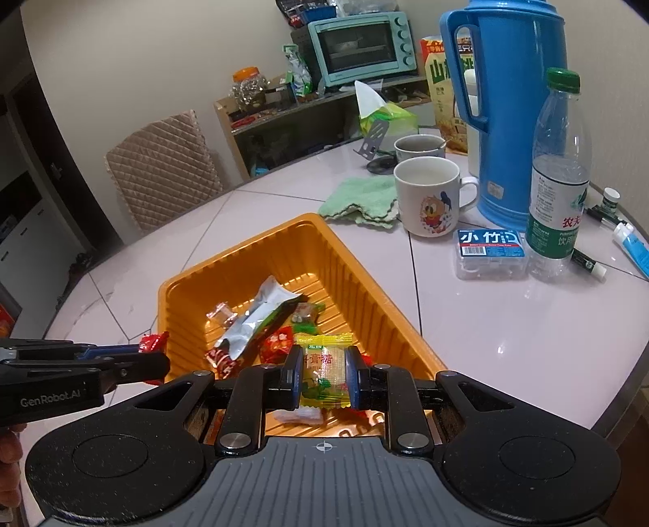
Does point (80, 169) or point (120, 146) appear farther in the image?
point (80, 169)

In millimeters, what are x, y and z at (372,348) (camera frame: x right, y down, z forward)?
(44, 63, 273)

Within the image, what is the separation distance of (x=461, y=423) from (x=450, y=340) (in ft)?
0.75

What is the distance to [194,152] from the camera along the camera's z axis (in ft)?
3.47

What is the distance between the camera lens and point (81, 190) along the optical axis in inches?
86.31

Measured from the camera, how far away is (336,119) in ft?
4.50

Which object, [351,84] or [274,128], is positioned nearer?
[351,84]

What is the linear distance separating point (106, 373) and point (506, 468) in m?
0.17

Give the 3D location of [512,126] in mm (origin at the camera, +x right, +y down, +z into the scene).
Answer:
(214, -175, 263)

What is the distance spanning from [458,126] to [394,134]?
0.13 m

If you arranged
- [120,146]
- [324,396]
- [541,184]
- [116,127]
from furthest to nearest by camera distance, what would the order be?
[116,127] → [120,146] → [541,184] → [324,396]

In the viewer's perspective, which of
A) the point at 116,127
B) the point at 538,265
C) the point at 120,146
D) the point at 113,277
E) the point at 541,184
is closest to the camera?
the point at 541,184

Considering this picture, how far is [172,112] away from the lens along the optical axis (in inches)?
43.36

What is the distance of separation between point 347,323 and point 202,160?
3.494 feet

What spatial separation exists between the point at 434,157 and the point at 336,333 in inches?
10.21

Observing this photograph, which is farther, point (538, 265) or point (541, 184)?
point (538, 265)

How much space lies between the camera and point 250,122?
95.0cm

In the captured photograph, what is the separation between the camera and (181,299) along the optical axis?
13.42 inches

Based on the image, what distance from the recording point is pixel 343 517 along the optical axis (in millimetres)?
37

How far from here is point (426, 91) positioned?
1107 mm

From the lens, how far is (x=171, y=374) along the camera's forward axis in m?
0.24

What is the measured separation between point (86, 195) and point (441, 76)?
3.18 metres

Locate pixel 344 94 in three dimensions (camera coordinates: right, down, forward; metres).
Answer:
(0.075, -0.701, 0.987)
